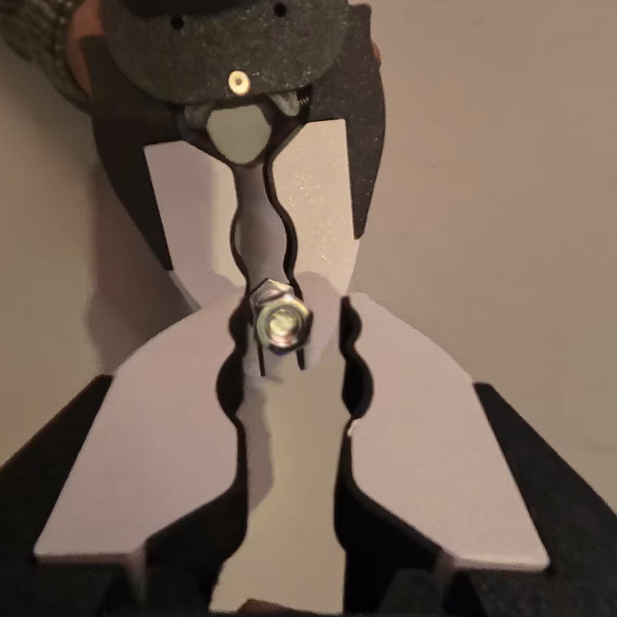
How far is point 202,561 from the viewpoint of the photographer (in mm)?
72

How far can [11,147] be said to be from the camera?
24.4 centimetres

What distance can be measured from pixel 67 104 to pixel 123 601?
0.264m

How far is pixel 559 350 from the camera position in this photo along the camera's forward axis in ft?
1.036

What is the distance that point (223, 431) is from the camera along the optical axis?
0.081 meters

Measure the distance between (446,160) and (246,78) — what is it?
19.6 centimetres

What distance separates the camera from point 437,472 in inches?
2.94

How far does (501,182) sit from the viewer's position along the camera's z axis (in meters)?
0.315

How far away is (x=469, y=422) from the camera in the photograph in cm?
8.5

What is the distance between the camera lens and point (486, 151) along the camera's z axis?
12.38 inches

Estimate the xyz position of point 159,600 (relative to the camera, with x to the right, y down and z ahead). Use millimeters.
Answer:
(-19, 38, 57)

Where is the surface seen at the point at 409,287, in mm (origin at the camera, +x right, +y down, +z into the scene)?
(63, -12, 293)

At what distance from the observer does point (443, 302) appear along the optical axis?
298 millimetres

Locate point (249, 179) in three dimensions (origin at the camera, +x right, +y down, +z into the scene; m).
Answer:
(-0.035, -0.076, 0.279)
